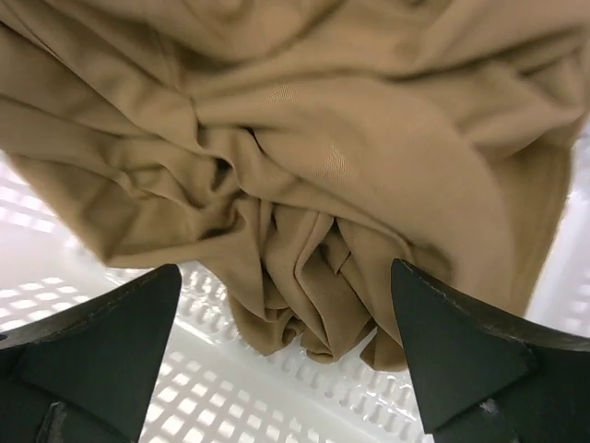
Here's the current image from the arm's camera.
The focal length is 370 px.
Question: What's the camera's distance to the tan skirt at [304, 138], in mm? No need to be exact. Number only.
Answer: 138

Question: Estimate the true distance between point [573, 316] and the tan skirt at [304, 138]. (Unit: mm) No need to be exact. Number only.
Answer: 183

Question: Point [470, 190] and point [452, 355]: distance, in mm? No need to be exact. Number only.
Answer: 64

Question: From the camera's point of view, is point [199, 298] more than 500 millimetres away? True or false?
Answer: False.

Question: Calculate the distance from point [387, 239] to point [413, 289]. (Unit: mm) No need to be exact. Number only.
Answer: 28

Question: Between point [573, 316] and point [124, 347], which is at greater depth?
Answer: point [573, 316]

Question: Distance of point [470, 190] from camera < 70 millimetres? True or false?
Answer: False.

